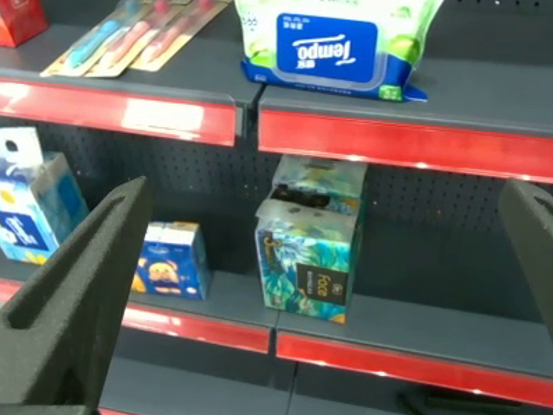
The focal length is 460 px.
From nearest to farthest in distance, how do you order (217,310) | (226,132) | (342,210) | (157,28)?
(226,132) < (157,28) < (342,210) < (217,310)

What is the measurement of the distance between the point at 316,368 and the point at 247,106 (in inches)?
30.20

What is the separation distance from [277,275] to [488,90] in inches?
14.66

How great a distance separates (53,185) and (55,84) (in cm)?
28.5

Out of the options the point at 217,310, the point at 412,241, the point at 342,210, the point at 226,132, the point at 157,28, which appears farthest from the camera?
the point at 412,241

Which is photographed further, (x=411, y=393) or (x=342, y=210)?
(x=411, y=393)

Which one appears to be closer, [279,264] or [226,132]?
[226,132]

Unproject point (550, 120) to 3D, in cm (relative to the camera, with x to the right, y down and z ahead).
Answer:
(24.7, -7.7, 40.3)

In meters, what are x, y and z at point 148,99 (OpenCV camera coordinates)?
(-0.123, -0.105, 0.463)

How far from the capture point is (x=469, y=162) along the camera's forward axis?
410 mm

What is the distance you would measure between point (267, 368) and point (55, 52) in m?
0.781

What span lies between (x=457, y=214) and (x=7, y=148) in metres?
0.749

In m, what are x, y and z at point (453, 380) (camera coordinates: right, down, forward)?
(0.264, 0.257, 0.671)

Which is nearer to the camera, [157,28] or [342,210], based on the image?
[157,28]

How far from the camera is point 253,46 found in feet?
1.480

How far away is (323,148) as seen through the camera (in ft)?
1.444

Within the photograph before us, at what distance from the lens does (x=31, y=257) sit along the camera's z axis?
0.802 meters

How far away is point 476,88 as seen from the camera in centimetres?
45.5

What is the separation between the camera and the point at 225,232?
866 millimetres

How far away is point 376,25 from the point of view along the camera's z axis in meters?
0.401

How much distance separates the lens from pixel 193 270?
69.8 centimetres

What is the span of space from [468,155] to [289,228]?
263 millimetres

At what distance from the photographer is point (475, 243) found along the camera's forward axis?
0.828m
